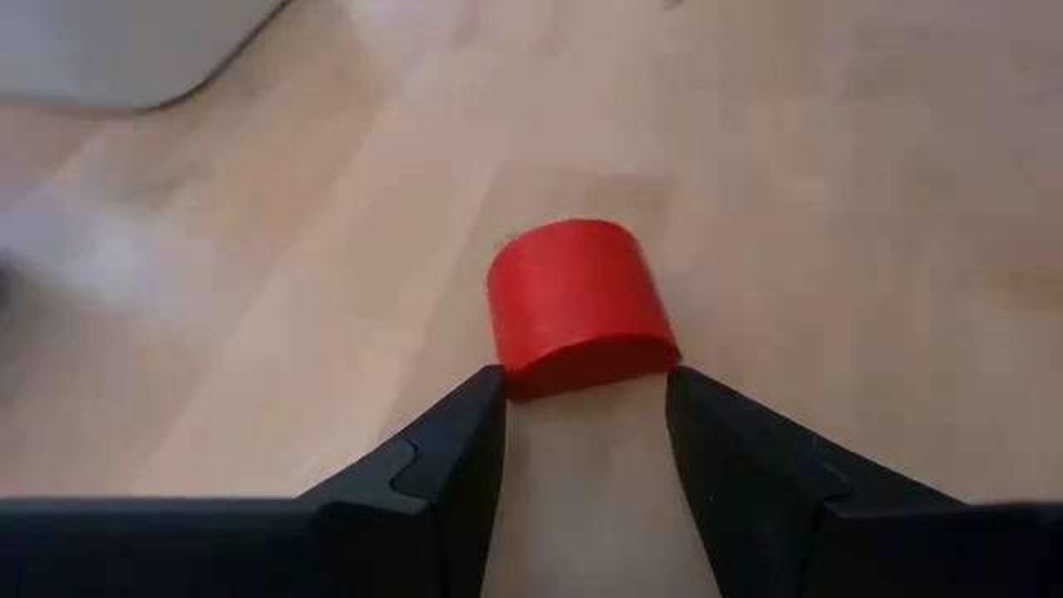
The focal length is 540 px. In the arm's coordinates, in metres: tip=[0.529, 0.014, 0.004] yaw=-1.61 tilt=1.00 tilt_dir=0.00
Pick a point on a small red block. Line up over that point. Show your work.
Small red block: pixel (578, 306)
Spot straight below the gripper: (585, 403)
Offset right in the picture ≈ -0.001 m
Offset up in the picture ≈ 0.014 m
Picture right, in the arm's axes = (cos(yaw), sin(yaw)) = (cos(-1.61), sin(-1.61)) = (-0.039, -0.999)
Picture up, in the arm's axes = (-sin(yaw), cos(yaw)) = (0.999, -0.039)
Move = offset right · picture right + offset up · picture up = -0.001 · (-0.039, -0.999) + 0.014 · (0.999, -0.039) = (0.014, 0.000) m
Target = tip + move = (0.529, 0.014) + (0.014, 0.000) = (0.543, 0.014) m
Distance to move = √(0.014² + 0.000²) = 0.014 m
Lined up already (within 0.02 m)? 0.014 < 0.02, so yes
